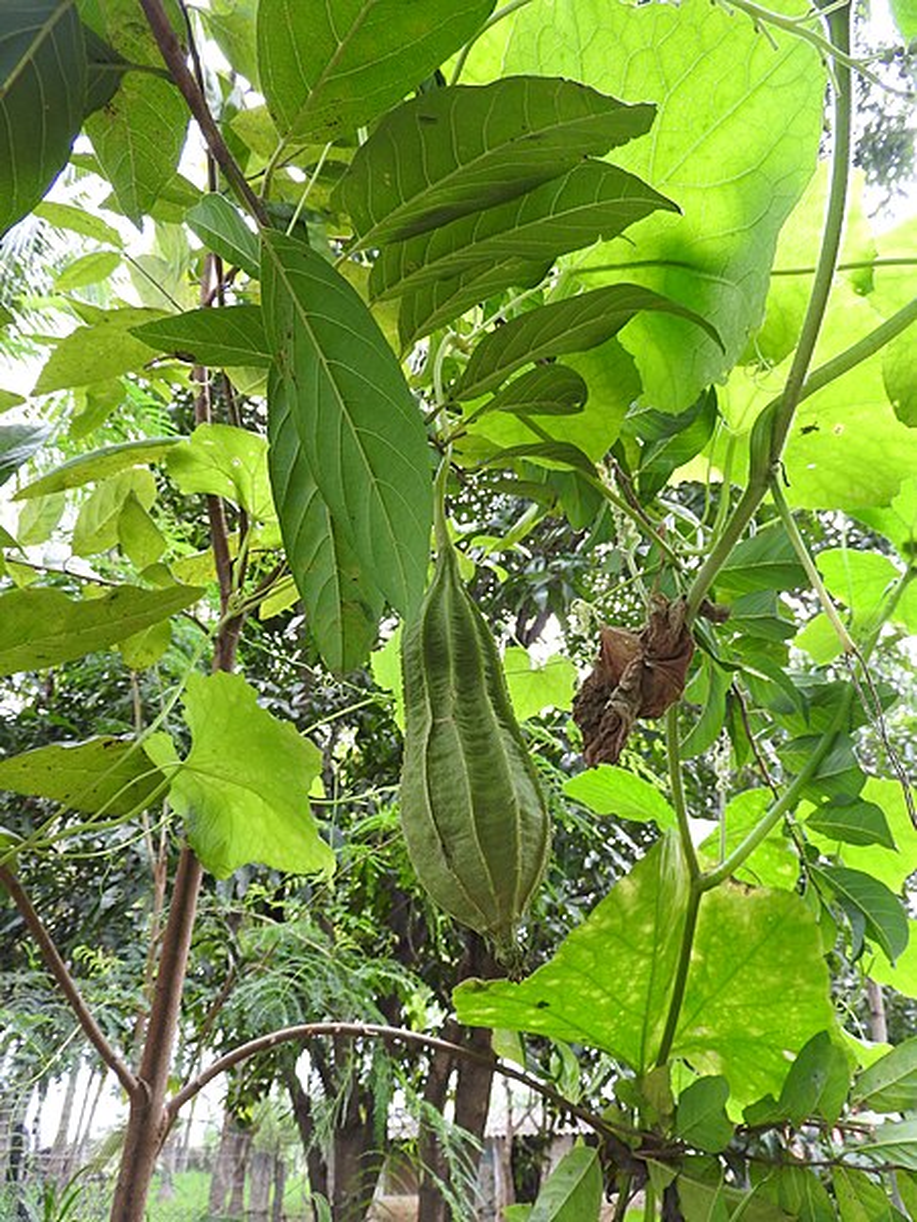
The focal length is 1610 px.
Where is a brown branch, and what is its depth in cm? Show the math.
Pixel: (406, 1039)
Endpoints: (206, 1068), (630, 1133)
Size in pixels = sqrt((630 - 206)^2 + (1133 - 1068)^2) = 429 px
Actual size: about 26.8 cm
Depth = focal length * actual size / size in pixels = 1610 * 26.8 / 429 = 100.6 cm
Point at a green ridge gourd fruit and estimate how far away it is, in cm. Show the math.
Pixel: (467, 764)
Endpoints: (439, 504), (500, 952)
Size in pixels = sqrt((500 - 439)^2 + (952 - 504)^2) = 452 px
Actual size: about 18.8 cm
Depth = focal length * actual size / size in pixels = 1610 * 18.8 / 452 = 67.0 cm
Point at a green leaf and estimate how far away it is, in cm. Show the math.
Pixel: (351, 414)
Endpoints: (278, 235), (416, 601)
Size in pixels = sqrt((416 - 278)^2 + (601 - 235)^2) = 391 px
Actual size: about 15.0 cm
Depth = focal length * actual size / size in pixels = 1610 * 15.0 / 391 = 61.8 cm
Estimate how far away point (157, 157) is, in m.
0.77
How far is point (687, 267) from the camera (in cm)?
76.9
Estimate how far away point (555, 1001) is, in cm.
91.0
